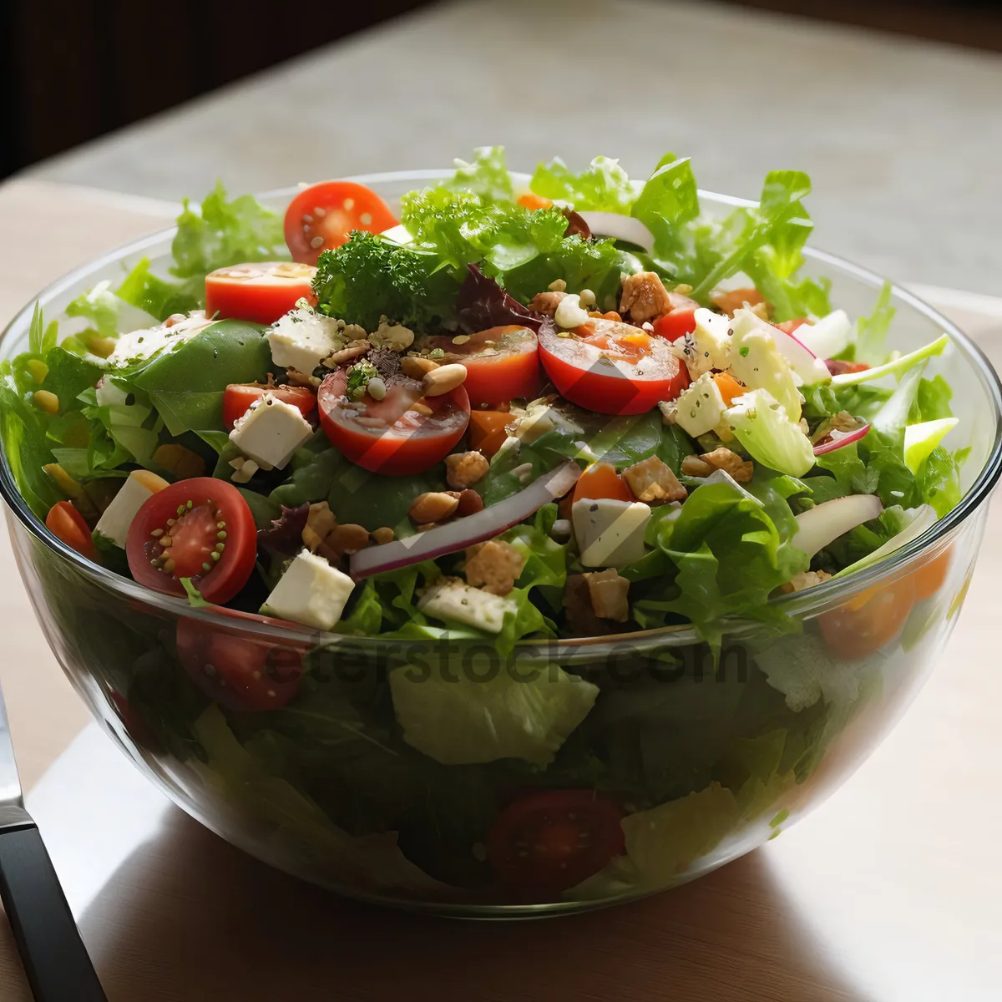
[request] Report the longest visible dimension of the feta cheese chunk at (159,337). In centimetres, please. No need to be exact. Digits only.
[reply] 3
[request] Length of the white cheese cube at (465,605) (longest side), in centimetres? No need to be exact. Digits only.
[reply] 2
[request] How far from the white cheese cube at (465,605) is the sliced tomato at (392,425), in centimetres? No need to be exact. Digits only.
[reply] 5
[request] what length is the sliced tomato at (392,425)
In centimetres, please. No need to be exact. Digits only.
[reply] 3
